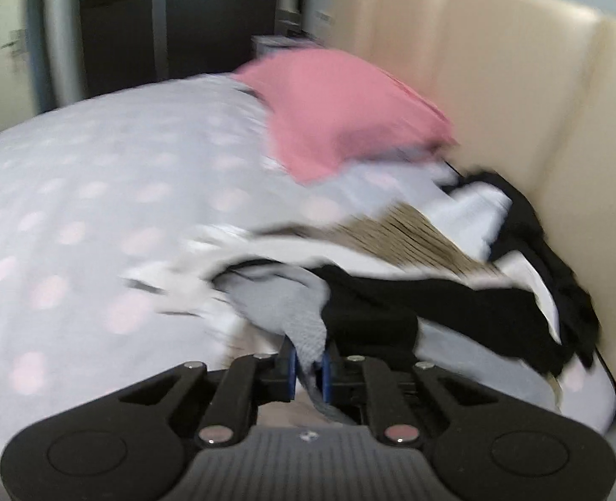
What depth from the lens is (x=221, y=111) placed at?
0.964 m

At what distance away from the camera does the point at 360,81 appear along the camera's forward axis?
0.742m

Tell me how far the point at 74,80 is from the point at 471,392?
2903mm

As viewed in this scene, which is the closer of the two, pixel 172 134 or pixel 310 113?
pixel 310 113

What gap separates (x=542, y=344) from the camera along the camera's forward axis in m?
0.288

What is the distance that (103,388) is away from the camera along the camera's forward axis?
0.993ft

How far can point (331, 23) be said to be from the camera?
4.280 ft

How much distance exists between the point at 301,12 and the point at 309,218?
227.6 centimetres

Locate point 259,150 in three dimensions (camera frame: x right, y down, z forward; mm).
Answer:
(-121, -247, 753)

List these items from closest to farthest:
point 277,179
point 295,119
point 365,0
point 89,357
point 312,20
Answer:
point 89,357 → point 277,179 → point 295,119 → point 365,0 → point 312,20

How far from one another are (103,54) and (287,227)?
248.3 centimetres

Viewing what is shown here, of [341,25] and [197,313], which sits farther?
[341,25]

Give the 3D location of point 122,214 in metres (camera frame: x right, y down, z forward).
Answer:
(-0.364, -0.075, 0.543)

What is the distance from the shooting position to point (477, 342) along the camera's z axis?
0.257m

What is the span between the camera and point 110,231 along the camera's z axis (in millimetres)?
507

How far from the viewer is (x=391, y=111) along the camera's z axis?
69.9 cm

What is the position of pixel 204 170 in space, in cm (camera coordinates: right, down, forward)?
(-23.1, -18.1, 67.2)

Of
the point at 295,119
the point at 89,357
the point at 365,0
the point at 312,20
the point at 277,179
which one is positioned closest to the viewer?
the point at 89,357

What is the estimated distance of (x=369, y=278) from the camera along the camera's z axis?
1.149 feet

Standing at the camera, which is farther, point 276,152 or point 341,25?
point 341,25

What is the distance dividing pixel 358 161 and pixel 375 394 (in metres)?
0.714

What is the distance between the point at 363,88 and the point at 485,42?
1.120ft

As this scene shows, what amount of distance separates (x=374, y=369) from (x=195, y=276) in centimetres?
37.6
